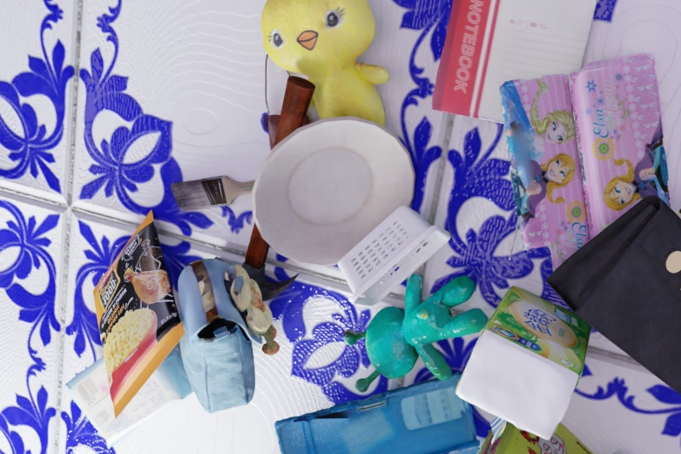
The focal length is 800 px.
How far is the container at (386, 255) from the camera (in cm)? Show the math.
Opposite edges: (353, 302), (439, 227)
True size parallel to the image plane ≈ 12.9 cm
Apparent size = √((439 - 353)² + (302 - 227)²) = 114 px
Depth = focal length · true size / apparent size = 800 · 12.9 / 114 = 90.5 cm
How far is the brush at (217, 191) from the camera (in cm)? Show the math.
Opposite edges: (173, 197), (253, 185)
True size parallel to the image plane ≈ 10.1 cm
Apparent size = √((253 - 173)² + (197 - 185)²) = 81 px
Depth = focal length · true size / apparent size = 800 · 10.1 / 81 = 99.8 cm
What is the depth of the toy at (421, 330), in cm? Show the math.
Opposite edges: (345, 332), (479, 332)
True size parallel to the image plane ≈ 15.5 cm
Apparent size = 479 - 345 = 134 px
Depth = focal length · true size / apparent size = 800 · 15.5 / 134 = 92.5 cm
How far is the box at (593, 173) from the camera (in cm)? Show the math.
Opposite edges: (530, 78), (559, 266)
True size parallel to the image plane ≈ 19.6 cm
Apparent size = √((559 - 530)² + (266 - 78)²) = 190 px
Depth = focal length · true size / apparent size = 800 · 19.6 / 190 = 82.5 cm
